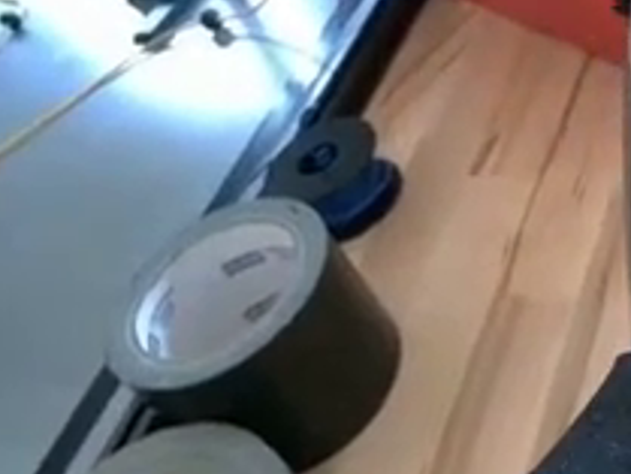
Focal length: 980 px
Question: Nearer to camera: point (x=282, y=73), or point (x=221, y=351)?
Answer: point (x=221, y=351)

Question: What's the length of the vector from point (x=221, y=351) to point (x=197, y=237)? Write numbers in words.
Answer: three inches

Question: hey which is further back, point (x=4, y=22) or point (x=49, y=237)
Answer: point (x=4, y=22)

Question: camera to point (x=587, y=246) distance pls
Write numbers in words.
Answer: eighteen inches

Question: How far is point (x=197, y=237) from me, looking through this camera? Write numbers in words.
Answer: twenty inches

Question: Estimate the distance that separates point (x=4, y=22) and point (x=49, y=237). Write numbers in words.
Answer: fifty-nine inches

